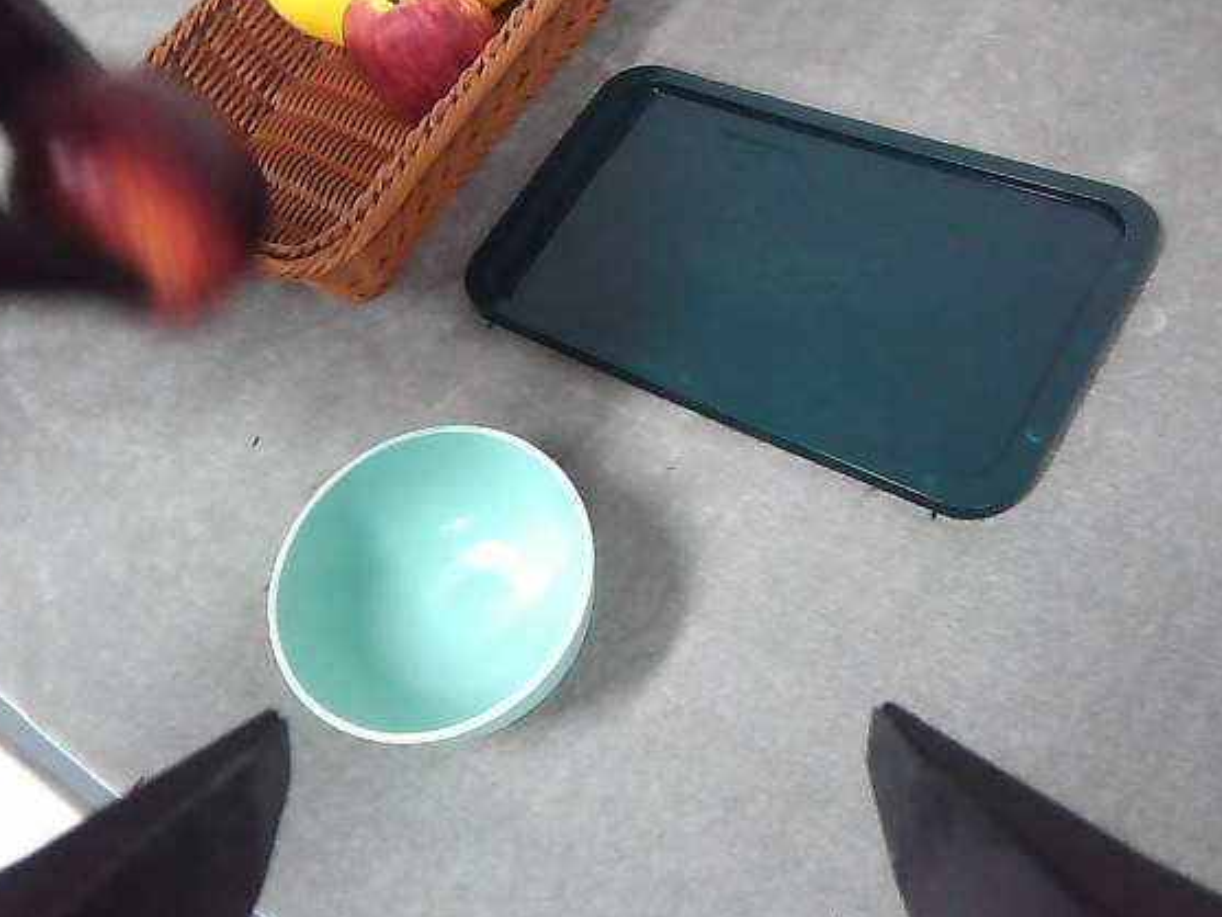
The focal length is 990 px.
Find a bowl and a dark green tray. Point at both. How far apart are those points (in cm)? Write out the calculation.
Bowl: pixel (435, 582), depth ≈ 40.8 cm
Dark green tray: pixel (815, 275), depth ≈ 43.2 cm
Gap across the image ≈ 20.9 cm
Depth gap = 43.2 - 40.8 = 2.4 cm
Total distance = √(gap across the image² + depth gap²) = √(20.9² + 2.4²) = 21.0 cm
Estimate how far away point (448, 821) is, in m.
0.365
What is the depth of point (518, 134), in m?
0.519
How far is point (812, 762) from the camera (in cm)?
34.4
